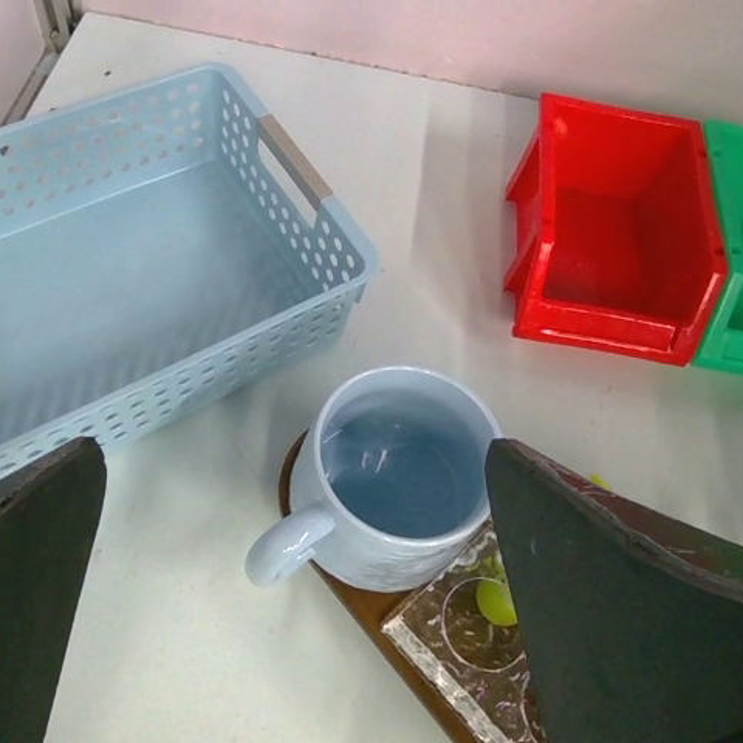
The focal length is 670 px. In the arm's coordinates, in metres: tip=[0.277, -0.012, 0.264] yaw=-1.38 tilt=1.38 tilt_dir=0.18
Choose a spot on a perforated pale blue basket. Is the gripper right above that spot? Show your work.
Perforated pale blue basket: at (75, 271)
Spot straight below the gripper: (268, 629)
Error right in the picture ≈ -0.142 m
Error up in the picture ≈ 0.238 m
Picture right, in the arm's axes = (cos(yaw), sin(yaw)) = (cos(-1.38), sin(-1.38)) = (0.190, -0.982)
Picture up, in the arm's axes = (-sin(yaw), cos(yaw)) = (0.982, 0.190)
Move = error right · picture right + error up · picture up = -0.142 · (0.190, -0.982) + 0.238 · (0.982, 0.190) = (0.207, 0.185) m
New position = tip + move = (0.277, -0.012) + (0.207, 0.185) = (0.484, 0.173) m
Distance to move = √(0.207² + 0.185²) = 0.278 m
Lined up (within 0.02 m)? 0.278 ≥ 0.02, so no
